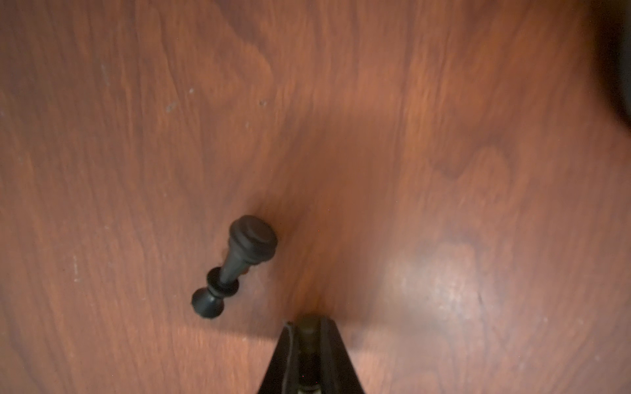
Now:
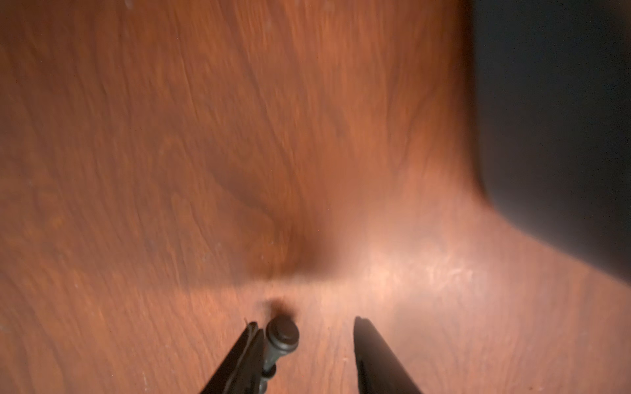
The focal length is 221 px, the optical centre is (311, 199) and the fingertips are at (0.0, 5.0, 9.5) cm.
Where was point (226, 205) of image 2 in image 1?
[210, 28]
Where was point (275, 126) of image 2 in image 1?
out of view
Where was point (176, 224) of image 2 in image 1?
[138, 46]
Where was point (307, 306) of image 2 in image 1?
[296, 213]
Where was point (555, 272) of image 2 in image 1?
out of view
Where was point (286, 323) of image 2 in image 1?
[261, 225]
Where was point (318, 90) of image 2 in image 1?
out of view
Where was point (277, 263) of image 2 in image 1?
[266, 138]
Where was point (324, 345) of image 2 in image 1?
[308, 277]
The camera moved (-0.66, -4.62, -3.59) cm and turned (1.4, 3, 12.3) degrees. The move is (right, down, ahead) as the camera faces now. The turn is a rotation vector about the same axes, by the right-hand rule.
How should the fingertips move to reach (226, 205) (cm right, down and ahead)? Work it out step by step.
Same point in image 1: (210, 28)
Lens distortion: small
Without the rotation = (210, 28) rotated by (-1.4, -3, -12.3) degrees = (163, 58)
Parallax in y = 58 - 205 = -147 px
Pixels from centre = 58 - 199 = -141 px
Depth = (focal length * move down - pixels from centre * move ahead) / parallax = (221 * (-4.62) - (-141) * (-3.59)) / (-147) = (-1021.02 - 506.19) / (-147) = -1527.21 / (-147) = 10.4 cm
Right of the camera = (x - centre x) * depth / focal length = (226 - 311) * 10.4 / 221 = -4.0 cm
Down from the camera = (y - centre y) * depth / focal length = (205 - 199) * 10.4 / 221 = 0.3 cm
Offset = (right, down, depth) - fingertips = (-4.0, 0.3, 10.4) - (0.0, 5.0, 9.5) = (-4.0, -4.7, 0.9) cm
Would the fingertips close on that exact spot? no
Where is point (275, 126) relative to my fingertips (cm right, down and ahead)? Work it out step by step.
Same point in image 1: out of view, so can't triangulate
Depth: about 10.2 cm
Right of the camera: about -1.7 cm
Down from the camera: about -3.2 cm
Offset = (right, down, depth) - fingertips = (-1.7, -3.2, 10.2) - (0.0, 5.0, 9.5) = (-1.7, -8.2, 0.7) cm
Would the fingertips close on that exact spot? no
